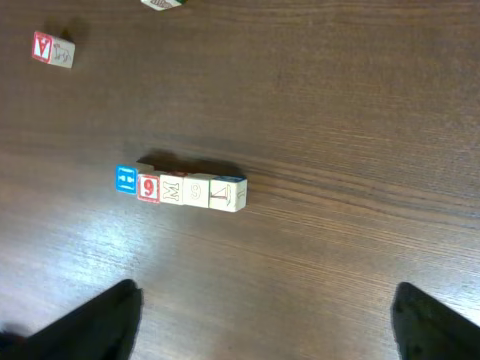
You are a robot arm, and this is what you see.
The displacement from the fingertips to the block at 53,50 in the end-effector frame is 253 millimetres left, 52 millimetres up and 335 millimetres forward.
